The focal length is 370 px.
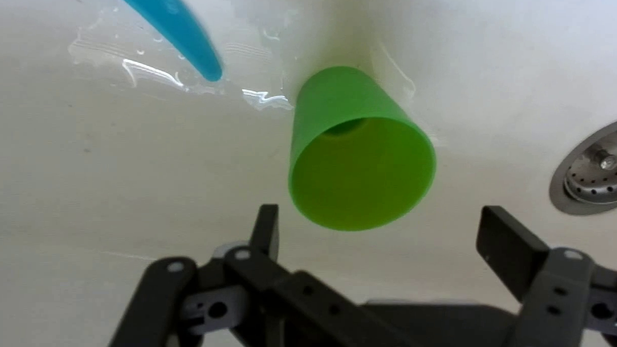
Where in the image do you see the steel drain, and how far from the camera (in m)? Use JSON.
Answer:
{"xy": [595, 169], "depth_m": 0.320}

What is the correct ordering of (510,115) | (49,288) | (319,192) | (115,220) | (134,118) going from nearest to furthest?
(319,192) → (134,118) → (510,115) → (115,220) → (49,288)

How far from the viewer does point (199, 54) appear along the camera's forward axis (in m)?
0.222

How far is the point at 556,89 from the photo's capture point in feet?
0.861

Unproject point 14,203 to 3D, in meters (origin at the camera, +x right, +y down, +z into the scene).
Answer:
(-0.224, 0.023, 0.283)

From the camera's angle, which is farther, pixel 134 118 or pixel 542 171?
pixel 542 171

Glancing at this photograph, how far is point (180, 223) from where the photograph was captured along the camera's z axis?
1.013 feet

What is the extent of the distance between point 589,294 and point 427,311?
4.3 cm

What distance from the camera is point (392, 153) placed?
0.225m

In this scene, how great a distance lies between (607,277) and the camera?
4.41 inches

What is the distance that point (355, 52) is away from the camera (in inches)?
9.21

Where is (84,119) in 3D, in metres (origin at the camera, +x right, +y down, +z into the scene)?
(-0.148, -0.036, 0.246)

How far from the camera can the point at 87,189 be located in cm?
28.0

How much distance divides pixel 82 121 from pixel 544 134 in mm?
332

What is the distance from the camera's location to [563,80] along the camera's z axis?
0.258 metres

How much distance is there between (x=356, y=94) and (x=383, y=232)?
7.14 inches

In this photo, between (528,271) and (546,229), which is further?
(546,229)

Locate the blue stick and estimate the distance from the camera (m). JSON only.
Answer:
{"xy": [182, 33], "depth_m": 0.214}

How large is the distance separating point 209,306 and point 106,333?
14.03 inches
